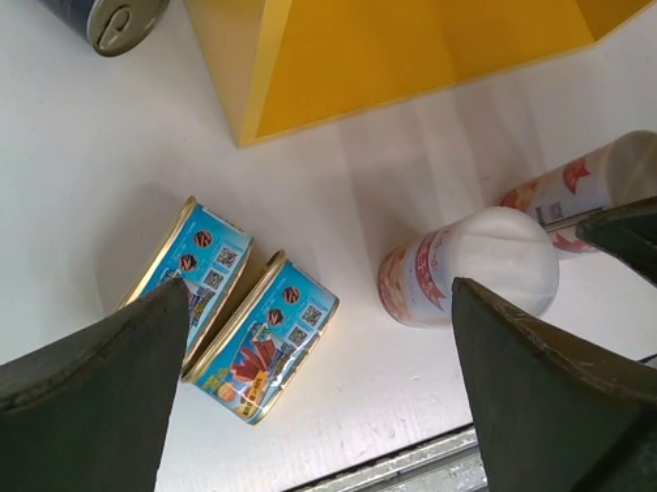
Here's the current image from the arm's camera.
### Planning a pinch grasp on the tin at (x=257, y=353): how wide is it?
4.8 cm

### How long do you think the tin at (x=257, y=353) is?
9.0 cm

